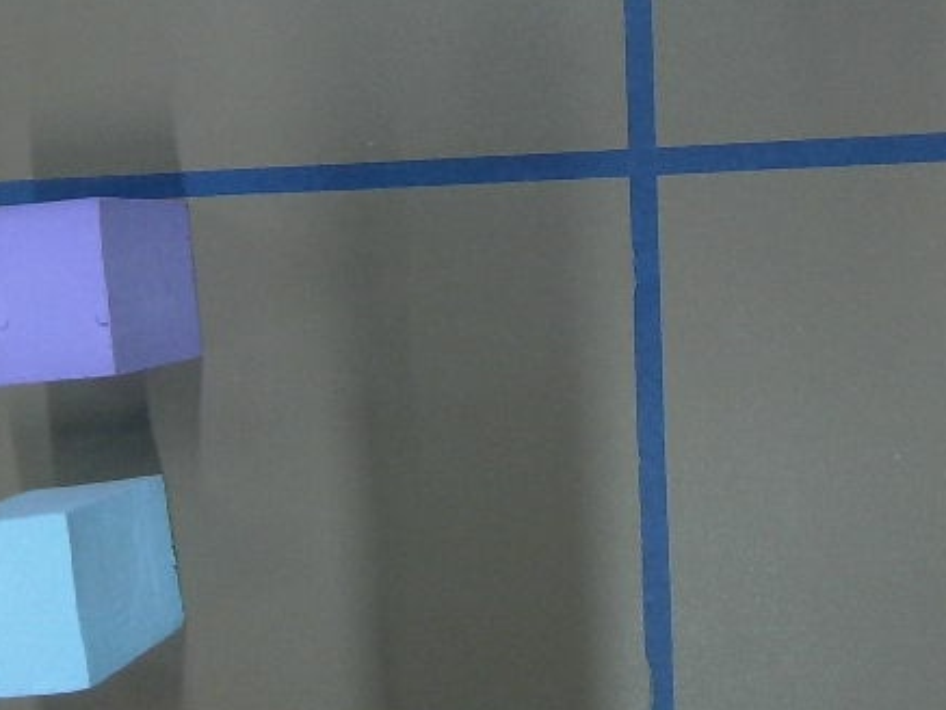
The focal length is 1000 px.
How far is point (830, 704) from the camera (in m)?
0.36
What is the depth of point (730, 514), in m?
0.36
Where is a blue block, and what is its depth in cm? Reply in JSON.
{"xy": [48, 587], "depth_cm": 33.3}
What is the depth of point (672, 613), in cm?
36.7
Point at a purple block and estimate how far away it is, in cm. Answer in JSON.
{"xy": [66, 293], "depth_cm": 33.5}
